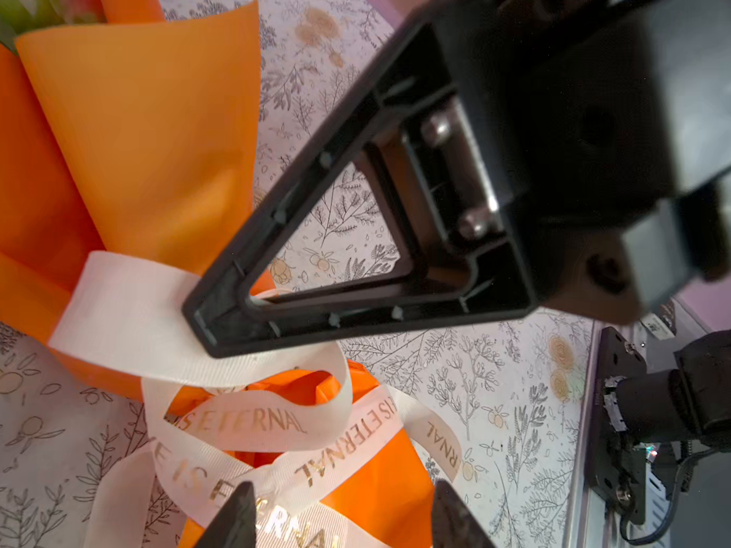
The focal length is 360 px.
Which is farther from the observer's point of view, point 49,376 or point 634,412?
point 634,412

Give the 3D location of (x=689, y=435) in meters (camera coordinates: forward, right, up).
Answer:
(0.336, 0.296, -0.139)

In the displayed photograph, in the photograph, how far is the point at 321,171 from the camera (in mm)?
79

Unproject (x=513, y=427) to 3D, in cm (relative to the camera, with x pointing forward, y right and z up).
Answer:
(32.4, 13.3, -13.1)

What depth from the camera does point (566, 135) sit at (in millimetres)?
70

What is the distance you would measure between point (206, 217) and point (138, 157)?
0.038 meters

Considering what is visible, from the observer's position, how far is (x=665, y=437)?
0.355 metres

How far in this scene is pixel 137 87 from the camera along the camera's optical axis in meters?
0.155

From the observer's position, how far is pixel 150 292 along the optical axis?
8.1 centimetres

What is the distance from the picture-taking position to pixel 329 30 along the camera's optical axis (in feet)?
1.447

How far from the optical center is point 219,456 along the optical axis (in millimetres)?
136

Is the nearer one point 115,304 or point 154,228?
point 115,304

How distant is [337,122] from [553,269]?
54 millimetres

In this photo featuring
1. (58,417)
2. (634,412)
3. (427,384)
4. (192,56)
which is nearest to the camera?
(192,56)

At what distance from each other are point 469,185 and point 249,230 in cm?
4.9

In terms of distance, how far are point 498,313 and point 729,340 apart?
1.153ft

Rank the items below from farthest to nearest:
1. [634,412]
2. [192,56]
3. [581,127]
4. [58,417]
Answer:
[634,412], [58,417], [192,56], [581,127]

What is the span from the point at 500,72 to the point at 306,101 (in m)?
0.330

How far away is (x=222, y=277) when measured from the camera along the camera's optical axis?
8.0 centimetres

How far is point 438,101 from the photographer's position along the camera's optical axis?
7.6 cm

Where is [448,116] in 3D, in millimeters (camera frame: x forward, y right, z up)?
(76, 17, 30)

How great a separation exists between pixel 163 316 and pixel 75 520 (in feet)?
0.529

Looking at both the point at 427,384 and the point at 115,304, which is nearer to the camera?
the point at 115,304
